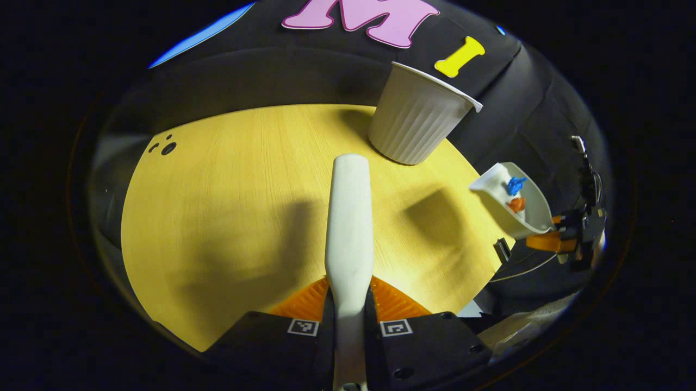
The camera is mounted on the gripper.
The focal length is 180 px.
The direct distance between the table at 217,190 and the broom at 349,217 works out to 10 inches.
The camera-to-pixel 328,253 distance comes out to 4 inches.
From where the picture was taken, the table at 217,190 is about 9 inches away.
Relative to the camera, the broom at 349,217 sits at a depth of 5 inches.
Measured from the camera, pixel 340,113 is 18 inches away.
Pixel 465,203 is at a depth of 14 inches.
